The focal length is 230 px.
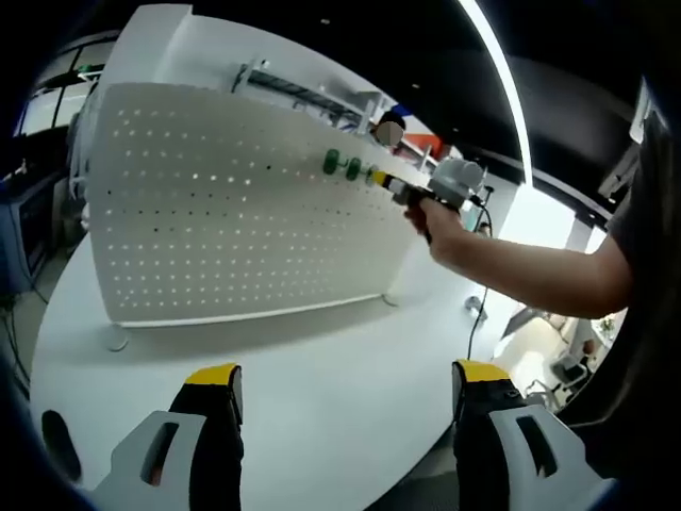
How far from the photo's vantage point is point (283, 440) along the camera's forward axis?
0.218m

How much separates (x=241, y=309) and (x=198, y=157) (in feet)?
0.912

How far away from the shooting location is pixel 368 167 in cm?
40.2

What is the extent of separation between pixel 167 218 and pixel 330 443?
0.376 metres

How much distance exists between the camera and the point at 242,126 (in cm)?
23.6

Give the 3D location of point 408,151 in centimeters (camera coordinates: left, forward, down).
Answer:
(-109.9, 346.6, -186.2)

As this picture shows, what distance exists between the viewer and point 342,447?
231 mm

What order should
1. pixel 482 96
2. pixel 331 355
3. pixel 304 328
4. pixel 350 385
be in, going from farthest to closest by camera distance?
pixel 482 96, pixel 304 328, pixel 331 355, pixel 350 385

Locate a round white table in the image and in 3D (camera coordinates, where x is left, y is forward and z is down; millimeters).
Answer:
(320, 374), at (40, 348, 193)

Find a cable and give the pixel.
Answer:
(486, 291)

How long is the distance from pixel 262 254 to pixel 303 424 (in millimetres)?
274

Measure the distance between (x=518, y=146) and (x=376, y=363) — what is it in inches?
179.64

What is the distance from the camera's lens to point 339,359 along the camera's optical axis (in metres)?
0.394

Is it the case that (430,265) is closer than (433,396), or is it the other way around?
(433,396)

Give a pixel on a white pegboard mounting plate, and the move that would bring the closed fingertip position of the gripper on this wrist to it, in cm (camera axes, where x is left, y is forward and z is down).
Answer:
[235,213], offset (15.5, 17.3, -11.8)

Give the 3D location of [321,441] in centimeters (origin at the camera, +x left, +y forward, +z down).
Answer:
(3.0, 23.3, 24.5)

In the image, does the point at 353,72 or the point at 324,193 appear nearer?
the point at 324,193

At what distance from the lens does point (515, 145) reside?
2844 mm

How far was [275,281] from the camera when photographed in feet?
1.335

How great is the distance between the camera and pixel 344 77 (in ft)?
7.819
